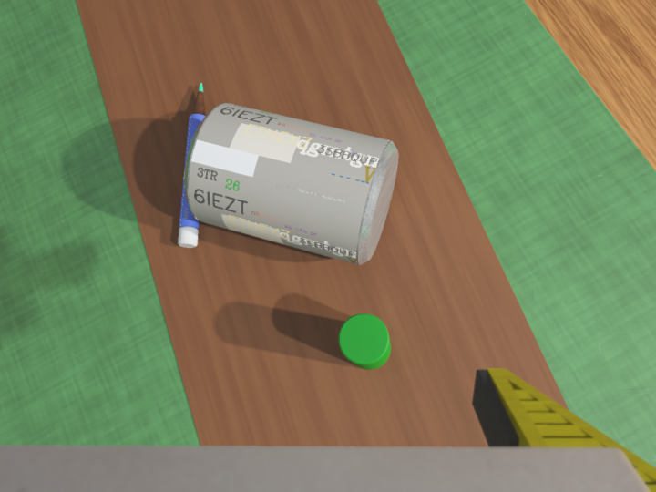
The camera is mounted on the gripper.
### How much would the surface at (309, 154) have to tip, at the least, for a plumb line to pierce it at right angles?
10°

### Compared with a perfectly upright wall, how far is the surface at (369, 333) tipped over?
90°

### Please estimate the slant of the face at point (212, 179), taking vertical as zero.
58°

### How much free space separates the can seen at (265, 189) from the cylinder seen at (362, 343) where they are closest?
0.031 metres

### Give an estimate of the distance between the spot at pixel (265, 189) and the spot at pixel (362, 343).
0.097 metres

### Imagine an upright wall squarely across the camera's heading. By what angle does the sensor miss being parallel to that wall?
74°

